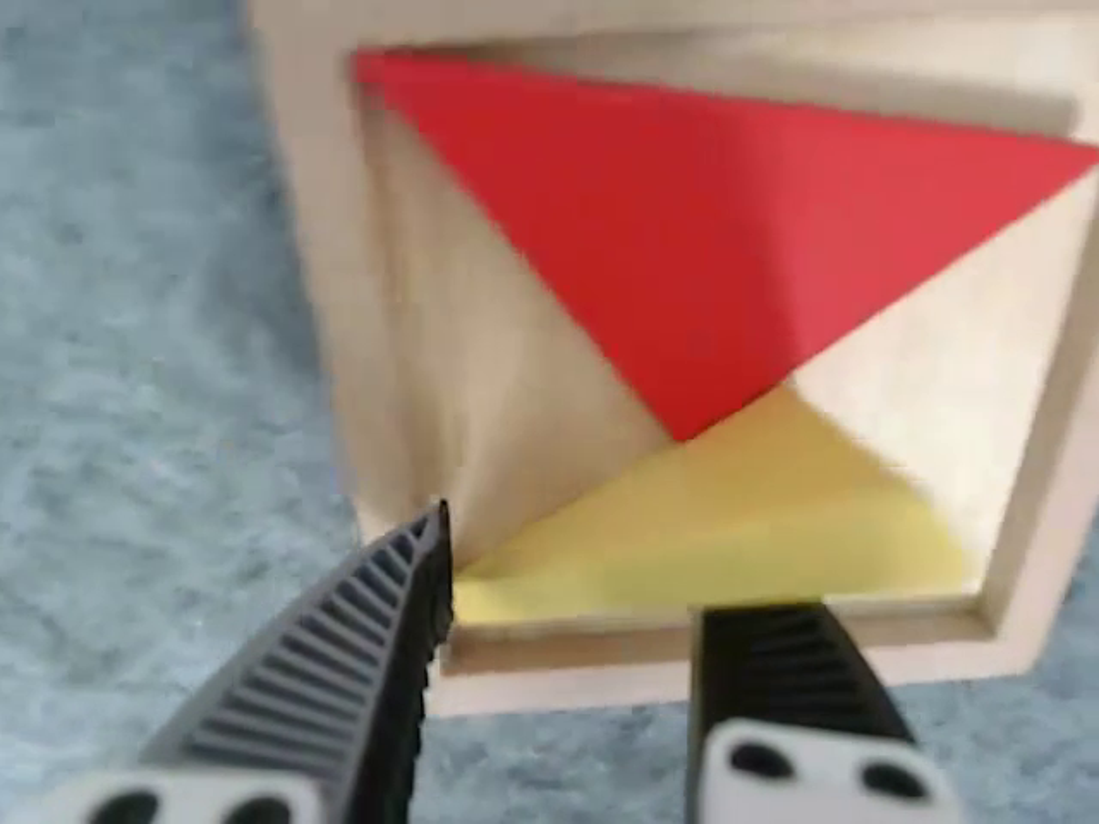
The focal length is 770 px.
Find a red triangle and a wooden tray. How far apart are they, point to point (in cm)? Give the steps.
Red triangle: at (718, 236), depth ≈ 10.9 cm
Wooden tray: at (971, 381), depth ≈ 12.3 cm
Offset across the image ≈ 4.7 cm
Depth offset = 12.3 - 10.9 = 1.4 cm
Distance = √(offset across the image² + depth offset²) = √(4.7² + 1.4²) = 4.9 cm
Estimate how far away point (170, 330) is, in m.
0.115
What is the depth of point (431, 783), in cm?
16.5
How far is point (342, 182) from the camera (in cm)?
10.4
